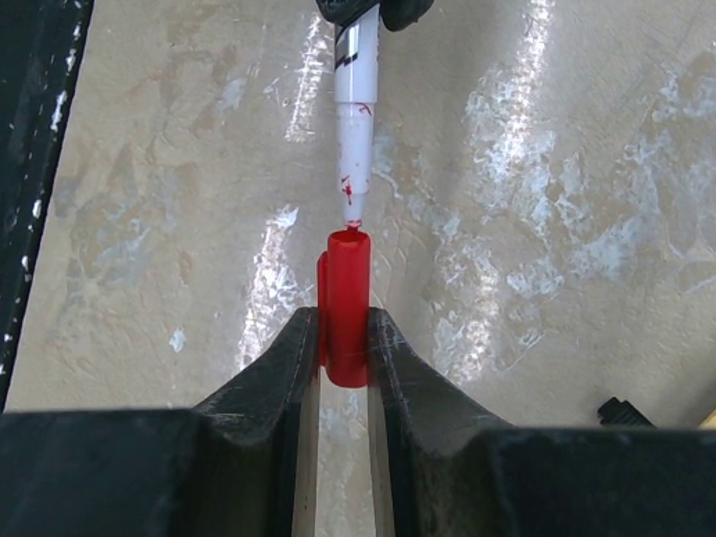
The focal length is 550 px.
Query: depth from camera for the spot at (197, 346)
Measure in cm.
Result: 23.1
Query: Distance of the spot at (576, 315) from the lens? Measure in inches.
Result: 8.6
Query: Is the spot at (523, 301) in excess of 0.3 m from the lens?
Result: no
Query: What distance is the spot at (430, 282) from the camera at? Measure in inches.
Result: 8.8
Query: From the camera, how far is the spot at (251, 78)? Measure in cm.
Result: 23.3
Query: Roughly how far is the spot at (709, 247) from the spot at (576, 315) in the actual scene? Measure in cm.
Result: 5.9
